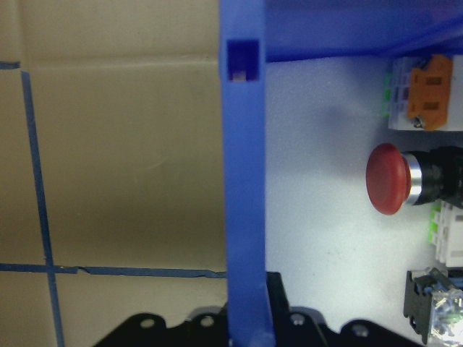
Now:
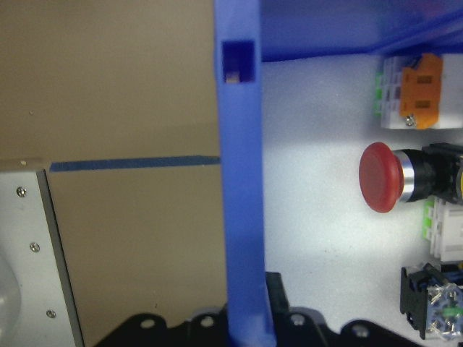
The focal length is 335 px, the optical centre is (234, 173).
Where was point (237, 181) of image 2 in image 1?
moved
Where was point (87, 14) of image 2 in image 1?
out of view
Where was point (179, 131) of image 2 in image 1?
out of view
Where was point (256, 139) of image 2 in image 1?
moved
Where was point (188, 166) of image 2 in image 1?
out of view
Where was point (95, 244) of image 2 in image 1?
out of view
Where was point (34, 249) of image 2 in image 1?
out of view
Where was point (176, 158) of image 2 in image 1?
out of view
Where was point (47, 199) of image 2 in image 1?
out of view
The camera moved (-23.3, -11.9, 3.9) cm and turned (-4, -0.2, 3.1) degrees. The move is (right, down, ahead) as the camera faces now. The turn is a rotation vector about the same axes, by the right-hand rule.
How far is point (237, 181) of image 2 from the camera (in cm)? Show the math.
Same point in image 1: it moved, so can't triangulate
Depth by eye ≈ 9.9 cm
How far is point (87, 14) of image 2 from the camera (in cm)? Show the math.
Same point in image 1: out of view, so can't triangulate
Depth by eye ≈ 30.1 cm
